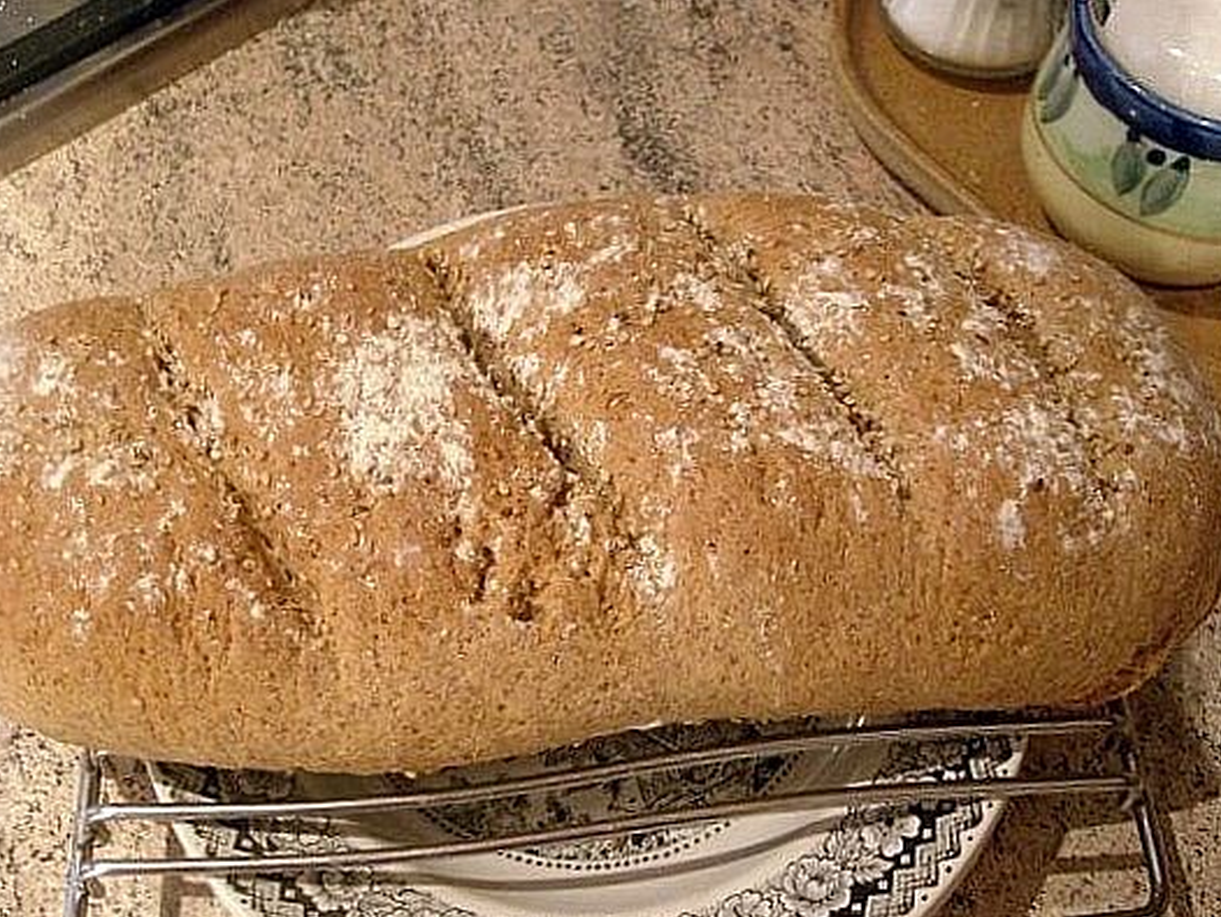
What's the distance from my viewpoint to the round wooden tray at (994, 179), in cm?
I'd say 76.2 centimetres.
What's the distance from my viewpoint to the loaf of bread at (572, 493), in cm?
I'd say 58.6 centimetres.
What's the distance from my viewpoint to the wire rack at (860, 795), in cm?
I'd say 62.1 centimetres.
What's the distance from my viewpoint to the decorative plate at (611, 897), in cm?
I'd say 63.2 centimetres.
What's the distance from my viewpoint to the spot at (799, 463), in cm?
I'd say 58.3 centimetres.
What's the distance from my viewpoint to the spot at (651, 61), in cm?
I'd say 80.3 centimetres.
